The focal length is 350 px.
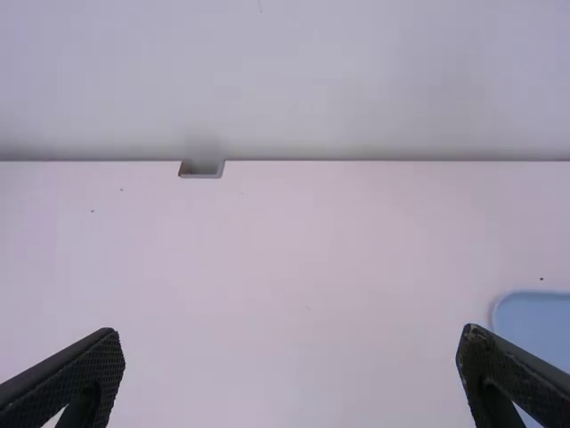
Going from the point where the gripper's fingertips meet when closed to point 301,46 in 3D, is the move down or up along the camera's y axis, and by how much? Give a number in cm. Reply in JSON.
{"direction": "up", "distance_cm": 21.8}

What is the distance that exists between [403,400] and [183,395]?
21.3 centimetres

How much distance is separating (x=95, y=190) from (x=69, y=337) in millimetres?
209

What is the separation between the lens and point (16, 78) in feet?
1.45

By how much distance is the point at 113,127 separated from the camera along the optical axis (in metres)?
0.50

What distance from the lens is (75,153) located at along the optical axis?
55.8 centimetres

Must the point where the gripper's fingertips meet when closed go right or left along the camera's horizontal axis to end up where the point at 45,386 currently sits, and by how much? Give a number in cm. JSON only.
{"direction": "left", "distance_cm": 4.7}

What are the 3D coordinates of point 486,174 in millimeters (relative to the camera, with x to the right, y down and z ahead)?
(257, -56, 445)

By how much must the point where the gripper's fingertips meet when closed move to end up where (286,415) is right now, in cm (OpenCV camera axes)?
(-0.1, 15.0, 23.1)

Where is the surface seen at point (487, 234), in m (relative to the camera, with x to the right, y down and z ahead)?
(0.233, 0.018, 0.401)

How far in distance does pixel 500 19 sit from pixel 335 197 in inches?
9.70

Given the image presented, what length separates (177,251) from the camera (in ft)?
1.42

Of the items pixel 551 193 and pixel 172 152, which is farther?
pixel 172 152

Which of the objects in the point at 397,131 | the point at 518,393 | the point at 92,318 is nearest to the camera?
the point at 518,393

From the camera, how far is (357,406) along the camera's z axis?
32.4 cm

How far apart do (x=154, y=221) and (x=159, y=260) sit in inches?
2.38

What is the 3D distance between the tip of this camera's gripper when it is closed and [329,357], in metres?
0.28

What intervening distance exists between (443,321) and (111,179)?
471 mm

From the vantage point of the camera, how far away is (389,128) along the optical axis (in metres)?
0.45

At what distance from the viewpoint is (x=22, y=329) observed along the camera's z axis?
398mm

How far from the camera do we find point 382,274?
1.275ft

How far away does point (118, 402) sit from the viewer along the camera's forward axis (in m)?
0.35

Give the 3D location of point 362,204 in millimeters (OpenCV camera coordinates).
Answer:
(97, -17, 440)

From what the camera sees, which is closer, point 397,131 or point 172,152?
point 397,131

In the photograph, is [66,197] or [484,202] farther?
[66,197]

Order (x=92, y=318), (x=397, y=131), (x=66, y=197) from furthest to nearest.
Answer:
(x=66, y=197) → (x=397, y=131) → (x=92, y=318)

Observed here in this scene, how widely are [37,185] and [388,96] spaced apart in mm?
512
